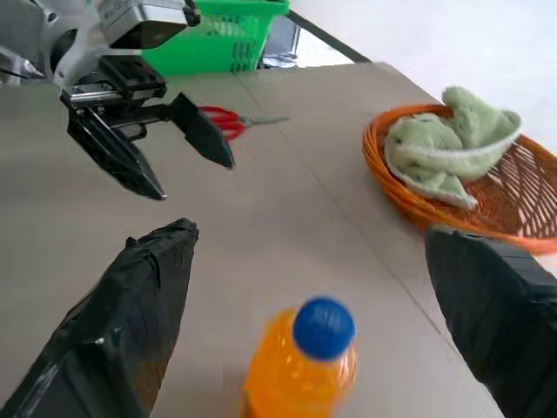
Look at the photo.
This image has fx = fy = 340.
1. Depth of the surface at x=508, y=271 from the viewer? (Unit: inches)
I'd estimate 2.6 inches.
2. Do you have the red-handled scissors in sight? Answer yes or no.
Yes.
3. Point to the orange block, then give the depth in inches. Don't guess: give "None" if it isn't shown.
None
